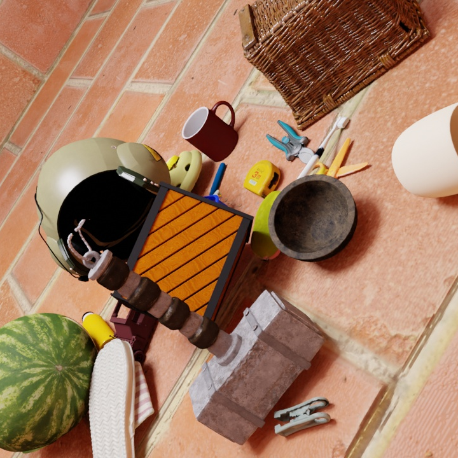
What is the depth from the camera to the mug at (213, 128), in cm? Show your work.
Edges: (219, 101), (219, 161)
Physical size across the view ≈ 11.7 cm
Size in pixels = 161 - 101 = 60 px
Focal length ≈ 580 px
Depth = focal length × physical size / size in pixels = 580 × 11.7 / 60 = 113.1 cm
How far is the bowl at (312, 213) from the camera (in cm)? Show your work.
Edges: (268, 218), (357, 218)
Physical size across the view ≈ 12.1 cm
Size in pixels = 357 - 268 = 89 px
Depth = focal length × physical size / size in pixels = 580 × 12.1 / 89 = 78.9 cm
